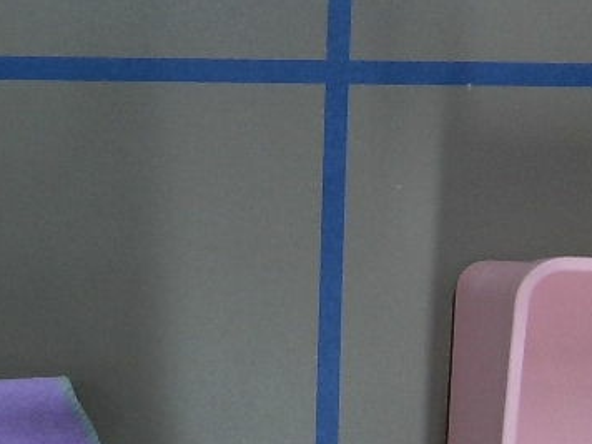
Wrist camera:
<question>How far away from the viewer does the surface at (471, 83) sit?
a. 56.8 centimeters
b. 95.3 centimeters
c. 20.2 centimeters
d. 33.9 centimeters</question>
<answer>d</answer>
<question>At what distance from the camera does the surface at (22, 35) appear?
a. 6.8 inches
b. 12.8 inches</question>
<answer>b</answer>
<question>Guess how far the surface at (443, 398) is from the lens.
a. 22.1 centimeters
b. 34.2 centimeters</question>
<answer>b</answer>
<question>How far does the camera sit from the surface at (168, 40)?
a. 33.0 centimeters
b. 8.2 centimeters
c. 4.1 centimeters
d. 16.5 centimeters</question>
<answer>a</answer>
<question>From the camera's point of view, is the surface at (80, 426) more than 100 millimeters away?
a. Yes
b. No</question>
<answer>a</answer>
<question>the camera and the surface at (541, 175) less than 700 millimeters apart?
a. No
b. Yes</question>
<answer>b</answer>
